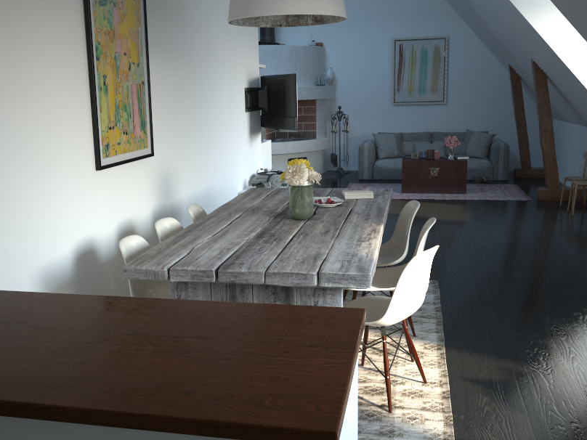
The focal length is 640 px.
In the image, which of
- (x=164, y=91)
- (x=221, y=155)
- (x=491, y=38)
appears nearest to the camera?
(x=164, y=91)

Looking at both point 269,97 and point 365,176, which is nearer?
point 269,97

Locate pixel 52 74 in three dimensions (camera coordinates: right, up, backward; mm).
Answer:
(-1231, 745, -3238)

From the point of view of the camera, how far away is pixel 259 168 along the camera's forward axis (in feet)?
25.2

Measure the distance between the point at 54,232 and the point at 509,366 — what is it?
259 cm

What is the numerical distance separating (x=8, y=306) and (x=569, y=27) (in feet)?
22.2

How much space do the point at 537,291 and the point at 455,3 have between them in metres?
7.04

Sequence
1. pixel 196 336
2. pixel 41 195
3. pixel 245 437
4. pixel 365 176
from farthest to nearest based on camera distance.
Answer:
1. pixel 365 176
2. pixel 41 195
3. pixel 196 336
4. pixel 245 437

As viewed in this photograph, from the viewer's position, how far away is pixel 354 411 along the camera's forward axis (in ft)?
6.06

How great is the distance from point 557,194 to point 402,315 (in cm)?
643

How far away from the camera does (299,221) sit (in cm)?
385

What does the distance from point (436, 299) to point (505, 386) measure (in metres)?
1.41

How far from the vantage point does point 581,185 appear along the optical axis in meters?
7.77

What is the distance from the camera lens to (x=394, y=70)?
11.8 m

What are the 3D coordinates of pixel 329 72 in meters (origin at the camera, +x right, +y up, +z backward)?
(0.66, 2.72, -11.87)

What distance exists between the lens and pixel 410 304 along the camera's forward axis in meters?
3.14

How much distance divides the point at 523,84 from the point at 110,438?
429 inches

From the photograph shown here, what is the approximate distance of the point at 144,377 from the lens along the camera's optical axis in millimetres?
1476

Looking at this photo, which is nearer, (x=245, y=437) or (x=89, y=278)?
(x=245, y=437)

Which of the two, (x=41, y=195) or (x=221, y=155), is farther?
(x=221, y=155)

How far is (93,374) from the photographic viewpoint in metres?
1.50

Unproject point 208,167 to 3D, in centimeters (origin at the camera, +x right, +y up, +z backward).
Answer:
(-77, 47, -575)

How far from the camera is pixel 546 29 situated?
707 cm
